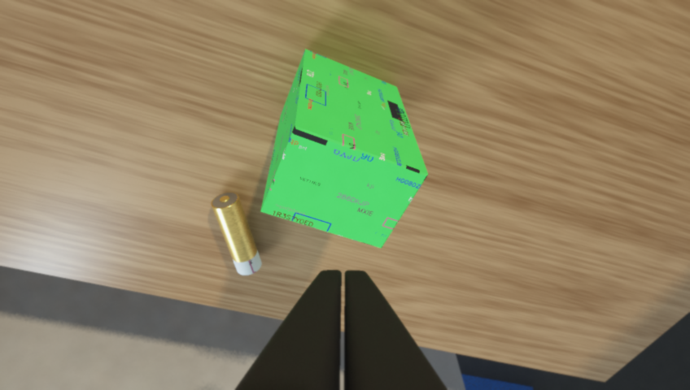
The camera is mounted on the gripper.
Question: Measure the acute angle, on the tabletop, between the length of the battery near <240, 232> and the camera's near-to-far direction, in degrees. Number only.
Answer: 5

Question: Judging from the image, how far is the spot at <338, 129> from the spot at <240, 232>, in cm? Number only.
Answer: 16.5

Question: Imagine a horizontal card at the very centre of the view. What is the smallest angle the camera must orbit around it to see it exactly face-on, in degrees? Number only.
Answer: 35

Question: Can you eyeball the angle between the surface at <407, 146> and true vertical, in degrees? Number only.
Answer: 0

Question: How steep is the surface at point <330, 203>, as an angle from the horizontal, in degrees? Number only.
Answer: 0

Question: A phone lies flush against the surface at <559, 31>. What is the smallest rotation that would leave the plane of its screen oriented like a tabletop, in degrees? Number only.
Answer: 0

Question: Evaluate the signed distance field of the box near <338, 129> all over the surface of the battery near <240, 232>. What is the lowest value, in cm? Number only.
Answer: 7.1

